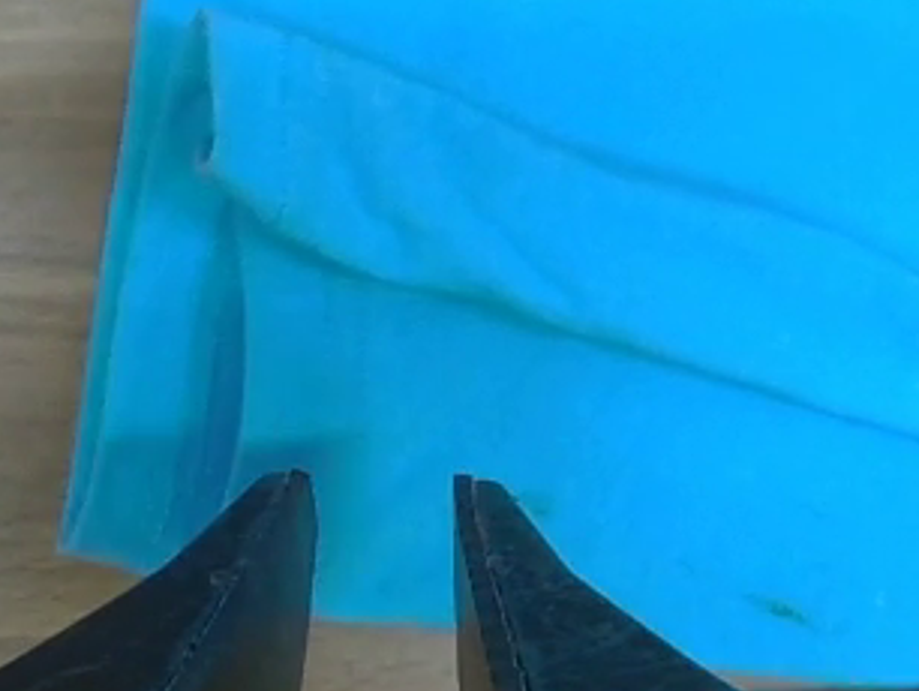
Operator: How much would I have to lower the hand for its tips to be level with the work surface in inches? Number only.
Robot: 1.5
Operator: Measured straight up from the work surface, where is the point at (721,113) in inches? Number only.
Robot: 0.0
